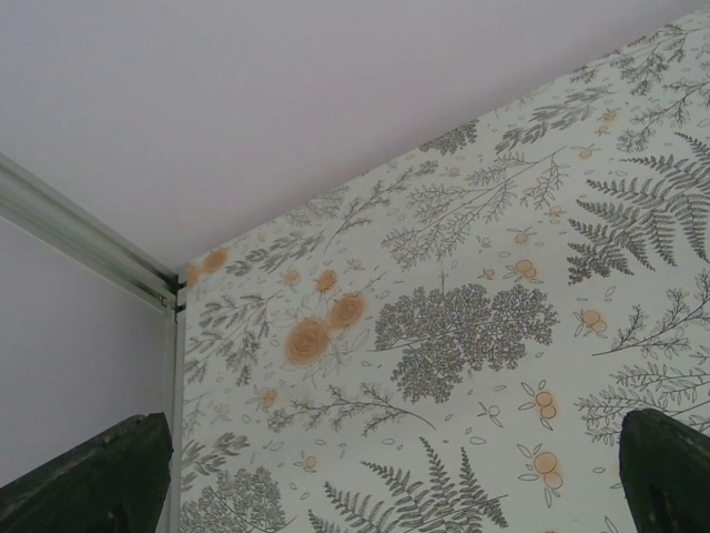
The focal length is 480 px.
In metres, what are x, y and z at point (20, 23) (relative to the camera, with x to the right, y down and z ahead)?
(-0.227, -0.165, 0.338)

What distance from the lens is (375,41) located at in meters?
0.388

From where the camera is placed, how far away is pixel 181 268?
0.534 metres

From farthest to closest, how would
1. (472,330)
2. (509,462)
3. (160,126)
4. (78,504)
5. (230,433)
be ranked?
(160,126), (230,433), (472,330), (509,462), (78,504)

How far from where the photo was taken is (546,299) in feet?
1.042

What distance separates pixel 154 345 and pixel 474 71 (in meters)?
0.403

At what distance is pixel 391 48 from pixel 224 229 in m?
0.244

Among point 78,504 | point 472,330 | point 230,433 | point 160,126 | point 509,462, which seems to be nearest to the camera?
point 78,504

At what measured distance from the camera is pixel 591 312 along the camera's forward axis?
0.299 meters

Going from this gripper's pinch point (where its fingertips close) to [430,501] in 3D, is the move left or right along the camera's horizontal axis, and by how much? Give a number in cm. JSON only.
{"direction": "right", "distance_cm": 3.8}

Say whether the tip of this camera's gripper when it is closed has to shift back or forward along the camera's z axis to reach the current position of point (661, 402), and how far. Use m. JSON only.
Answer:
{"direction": "forward", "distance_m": 0.161}

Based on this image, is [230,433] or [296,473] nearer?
[296,473]

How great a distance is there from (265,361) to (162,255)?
0.200 meters

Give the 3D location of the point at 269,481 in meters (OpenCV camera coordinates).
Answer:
(-0.060, 0.150, 0.339)

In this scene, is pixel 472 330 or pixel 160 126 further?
pixel 160 126

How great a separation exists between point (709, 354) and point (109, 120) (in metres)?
0.456

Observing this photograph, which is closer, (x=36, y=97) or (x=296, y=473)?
(x=296, y=473)

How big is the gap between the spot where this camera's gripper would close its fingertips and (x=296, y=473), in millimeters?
266

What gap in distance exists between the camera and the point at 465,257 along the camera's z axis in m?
0.363

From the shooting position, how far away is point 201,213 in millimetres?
486

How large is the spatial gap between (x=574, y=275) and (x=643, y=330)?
5.6cm

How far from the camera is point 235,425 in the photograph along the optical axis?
1.236 feet

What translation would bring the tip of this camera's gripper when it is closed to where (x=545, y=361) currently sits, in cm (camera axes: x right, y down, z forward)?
(11.3, 2.6, 20.1)

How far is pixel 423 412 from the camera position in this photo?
12.41 inches

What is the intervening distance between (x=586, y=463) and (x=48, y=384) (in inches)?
15.07

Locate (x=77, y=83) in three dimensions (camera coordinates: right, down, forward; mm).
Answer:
(-210, -139, 374)

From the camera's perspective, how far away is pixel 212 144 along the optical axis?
433 millimetres
